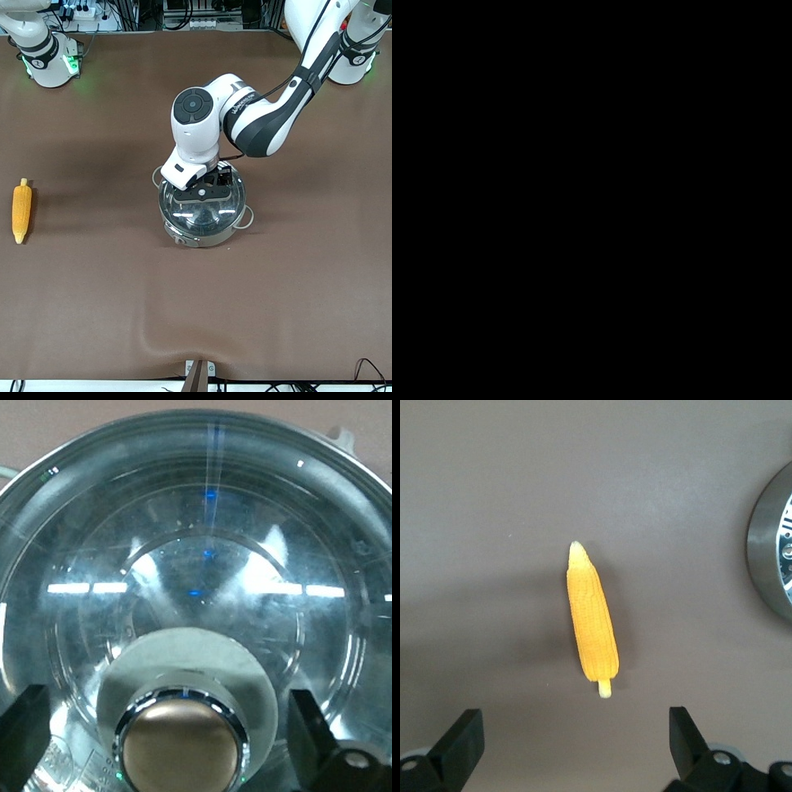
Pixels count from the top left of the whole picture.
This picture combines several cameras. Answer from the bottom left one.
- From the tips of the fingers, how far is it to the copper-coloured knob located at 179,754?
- About 30 millimeters.
